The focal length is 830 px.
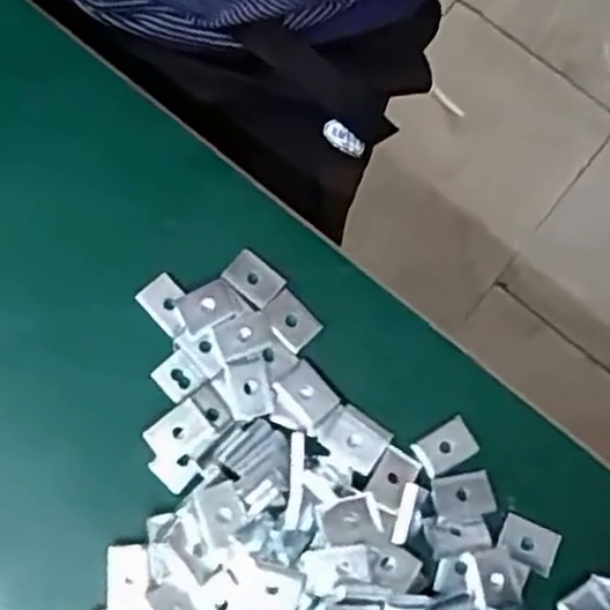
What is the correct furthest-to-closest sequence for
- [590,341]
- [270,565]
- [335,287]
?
[590,341]
[335,287]
[270,565]

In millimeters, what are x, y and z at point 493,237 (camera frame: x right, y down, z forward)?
(264, -95, 1186)

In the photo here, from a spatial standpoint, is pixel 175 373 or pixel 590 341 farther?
pixel 590 341

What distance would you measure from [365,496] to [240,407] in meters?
0.073

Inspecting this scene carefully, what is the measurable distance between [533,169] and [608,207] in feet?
0.372

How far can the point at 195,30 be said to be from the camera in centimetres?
51.9

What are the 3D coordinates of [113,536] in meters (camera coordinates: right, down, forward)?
(-0.091, 0.111, 0.398)

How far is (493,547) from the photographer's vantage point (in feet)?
1.347

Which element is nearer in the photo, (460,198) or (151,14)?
(151,14)

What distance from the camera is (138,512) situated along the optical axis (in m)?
0.402

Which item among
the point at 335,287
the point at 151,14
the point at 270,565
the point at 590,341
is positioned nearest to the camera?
the point at 270,565

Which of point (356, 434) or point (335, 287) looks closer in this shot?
point (356, 434)

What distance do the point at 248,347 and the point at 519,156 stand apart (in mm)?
881

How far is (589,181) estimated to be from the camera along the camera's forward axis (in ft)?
3.886

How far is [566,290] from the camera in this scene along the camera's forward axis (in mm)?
1169

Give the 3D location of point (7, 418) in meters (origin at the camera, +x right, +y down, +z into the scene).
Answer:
(-0.154, 0.059, 0.427)

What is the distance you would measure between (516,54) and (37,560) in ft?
3.431

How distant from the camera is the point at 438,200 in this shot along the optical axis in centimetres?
120.7

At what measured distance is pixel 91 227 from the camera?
1.563ft

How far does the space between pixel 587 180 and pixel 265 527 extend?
93.8 cm

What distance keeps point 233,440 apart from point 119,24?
286 millimetres

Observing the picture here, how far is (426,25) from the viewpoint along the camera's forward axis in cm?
59.9

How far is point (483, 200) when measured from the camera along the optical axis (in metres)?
1.199
